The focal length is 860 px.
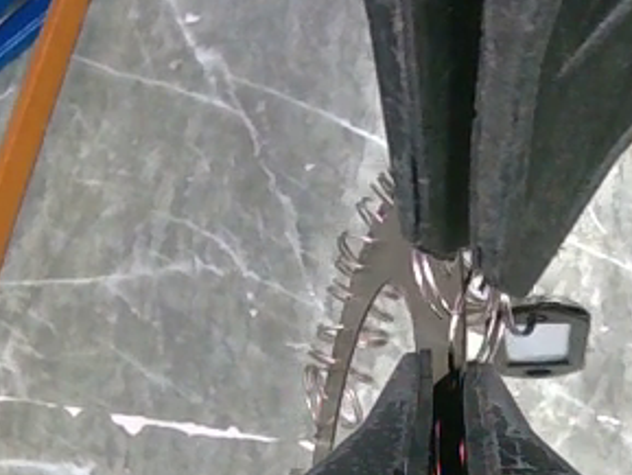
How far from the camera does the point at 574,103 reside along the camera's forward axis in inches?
4.67

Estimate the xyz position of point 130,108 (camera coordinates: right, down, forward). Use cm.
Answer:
(-11.6, -8.2, 57.7)

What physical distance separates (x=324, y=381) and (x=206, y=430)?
250 mm

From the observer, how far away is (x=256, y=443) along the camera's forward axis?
477 mm

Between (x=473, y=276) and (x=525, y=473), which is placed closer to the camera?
(x=525, y=473)

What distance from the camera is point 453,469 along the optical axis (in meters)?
0.13

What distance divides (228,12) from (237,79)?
5.2cm

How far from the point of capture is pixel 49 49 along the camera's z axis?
580mm

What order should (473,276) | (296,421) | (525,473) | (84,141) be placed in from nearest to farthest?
(525,473) → (473,276) → (296,421) → (84,141)

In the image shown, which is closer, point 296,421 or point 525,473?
point 525,473

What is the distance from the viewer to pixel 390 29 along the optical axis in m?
0.12

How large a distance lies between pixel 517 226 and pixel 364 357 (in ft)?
0.42

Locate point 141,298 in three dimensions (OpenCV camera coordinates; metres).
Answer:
(-0.101, 0.037, 0.528)

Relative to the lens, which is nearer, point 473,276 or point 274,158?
point 473,276

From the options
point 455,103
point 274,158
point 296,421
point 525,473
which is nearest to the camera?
point 525,473

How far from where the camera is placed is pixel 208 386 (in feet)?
1.63

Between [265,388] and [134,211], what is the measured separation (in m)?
0.14

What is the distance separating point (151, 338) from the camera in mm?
518

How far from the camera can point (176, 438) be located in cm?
49.2

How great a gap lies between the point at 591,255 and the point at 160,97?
0.29m

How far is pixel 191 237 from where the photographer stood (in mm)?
533

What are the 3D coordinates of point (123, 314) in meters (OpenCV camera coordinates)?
(-0.111, 0.046, 0.528)
